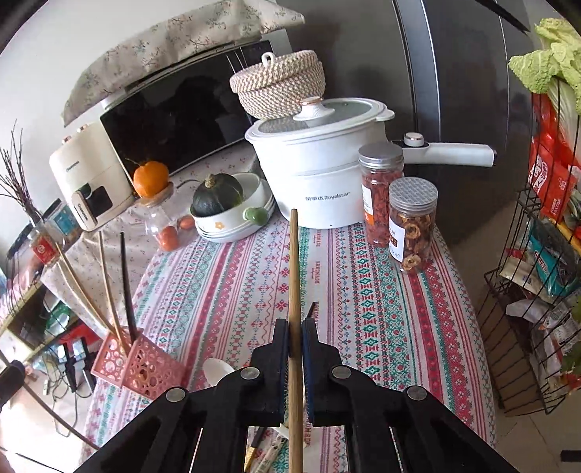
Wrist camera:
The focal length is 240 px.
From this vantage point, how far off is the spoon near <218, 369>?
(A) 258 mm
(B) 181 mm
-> (A) 258 mm
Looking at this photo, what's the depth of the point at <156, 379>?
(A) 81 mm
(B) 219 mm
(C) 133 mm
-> (B) 219 mm
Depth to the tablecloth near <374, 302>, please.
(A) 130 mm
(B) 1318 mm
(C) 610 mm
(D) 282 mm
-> (D) 282 mm
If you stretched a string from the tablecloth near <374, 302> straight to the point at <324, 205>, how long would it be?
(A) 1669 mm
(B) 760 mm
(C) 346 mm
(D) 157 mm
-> (D) 157 mm
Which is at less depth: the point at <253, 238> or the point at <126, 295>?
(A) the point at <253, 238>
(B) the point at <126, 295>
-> (B) the point at <126, 295>
